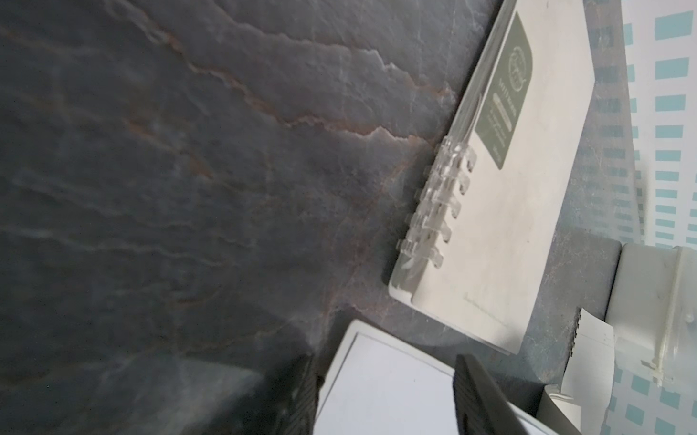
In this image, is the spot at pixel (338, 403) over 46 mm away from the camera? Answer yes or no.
Yes.

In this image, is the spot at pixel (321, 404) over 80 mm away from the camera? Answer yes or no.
Yes.

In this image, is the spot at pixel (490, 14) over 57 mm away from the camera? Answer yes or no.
Yes.

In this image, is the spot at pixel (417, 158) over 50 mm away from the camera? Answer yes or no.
Yes.

